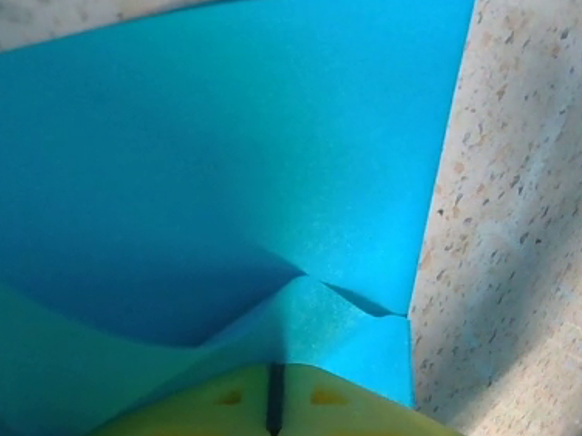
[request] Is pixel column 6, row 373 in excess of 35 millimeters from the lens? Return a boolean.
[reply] true
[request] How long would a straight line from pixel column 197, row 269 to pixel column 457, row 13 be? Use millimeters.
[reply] 48 millimeters
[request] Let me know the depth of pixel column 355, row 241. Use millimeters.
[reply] 91 millimeters
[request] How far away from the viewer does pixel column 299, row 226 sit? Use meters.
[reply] 0.080 meters
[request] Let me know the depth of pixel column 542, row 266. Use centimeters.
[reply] 17.5 centimeters
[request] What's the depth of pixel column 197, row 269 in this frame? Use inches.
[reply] 2.8 inches
